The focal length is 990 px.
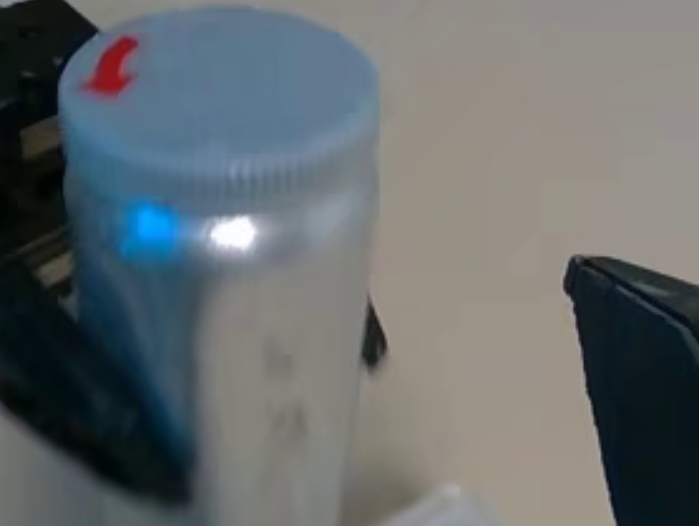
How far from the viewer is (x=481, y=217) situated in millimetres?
421

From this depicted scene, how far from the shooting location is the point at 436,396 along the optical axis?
35.2 cm

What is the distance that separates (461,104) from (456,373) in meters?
0.165

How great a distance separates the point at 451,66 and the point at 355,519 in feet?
0.865

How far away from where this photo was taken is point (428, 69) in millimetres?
500

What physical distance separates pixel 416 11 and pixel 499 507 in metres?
0.304

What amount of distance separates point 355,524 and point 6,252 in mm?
161

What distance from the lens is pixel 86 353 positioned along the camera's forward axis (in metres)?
0.176

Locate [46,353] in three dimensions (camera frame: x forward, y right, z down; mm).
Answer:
(173, -54, 16)

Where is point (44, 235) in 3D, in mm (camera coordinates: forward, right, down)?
(202, -64, -6)

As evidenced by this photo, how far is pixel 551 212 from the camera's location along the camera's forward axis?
0.427m

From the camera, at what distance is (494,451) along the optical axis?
33.7cm

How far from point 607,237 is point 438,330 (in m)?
0.091

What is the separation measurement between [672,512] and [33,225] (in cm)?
14.3

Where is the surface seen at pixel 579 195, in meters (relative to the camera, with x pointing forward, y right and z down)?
(0.436, 0.096, -0.029)

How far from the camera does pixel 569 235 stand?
41.7cm

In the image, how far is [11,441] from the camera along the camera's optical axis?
32.0 centimetres

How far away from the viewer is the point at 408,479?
32.7 cm
